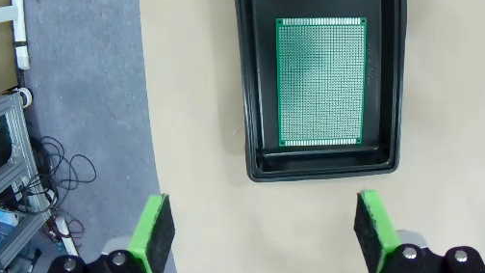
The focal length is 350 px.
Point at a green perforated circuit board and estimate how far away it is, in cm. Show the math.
Pixel: (319, 50)
Edge pixels: (321, 19), (323, 145)
Span in pixels = √((323 - 321)² + (145 - 19)²) = 126 px
Real span ≈ 11.9 cm
Depth = focal length × real span / span in pixels = 350 × 11.9 / 126 = 33.1 cm
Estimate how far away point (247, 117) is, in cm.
28.7
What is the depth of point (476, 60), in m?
0.30
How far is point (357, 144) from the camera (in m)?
0.33
